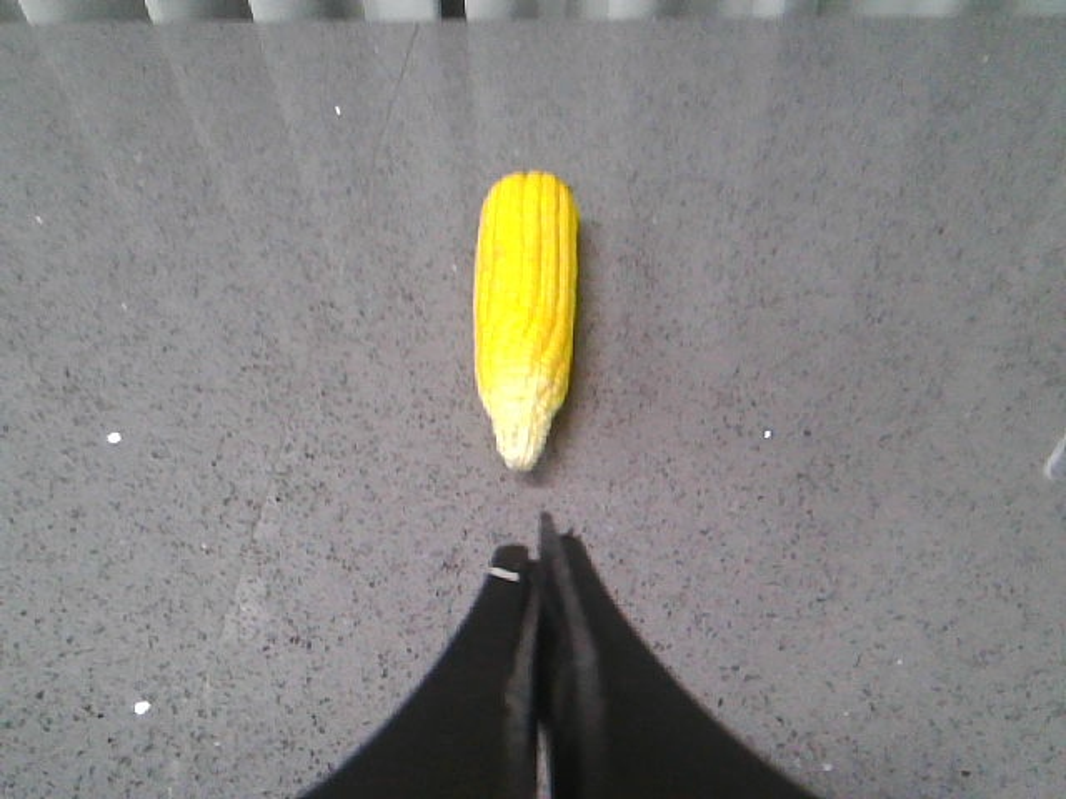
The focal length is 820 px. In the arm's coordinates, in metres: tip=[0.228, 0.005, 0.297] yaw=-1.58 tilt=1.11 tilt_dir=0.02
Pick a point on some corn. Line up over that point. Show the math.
Corn: at (527, 237)
Spot straight below the gripper: below the image
Gap right in the image ≈ -0.012 m
Gap up in the image ≈ 0.267 m
Image right, in the arm's axes = (cos(yaw), sin(yaw)) = (cos(-1.58), sin(-1.58)) = (-0.009, -1.000)
Image up, in the arm's axes = (-sin(yaw), cos(yaw)) = (1.000, -0.009)
Move = gap right * image right + gap up * image up = -0.012 * (-0.009, -1.000) + 0.267 * (1.000, -0.009) = (0.267, 0.010) m
Goal = tip + move = (0.228, 0.005) + (0.267, 0.010) = (0.495, 0.015) m
Distance to move = sqrt(0.267^2 + 0.010^2) = 0.267 m
Lined up to begin with (within 0.02 m)? 0.267 >= 0.02, so no
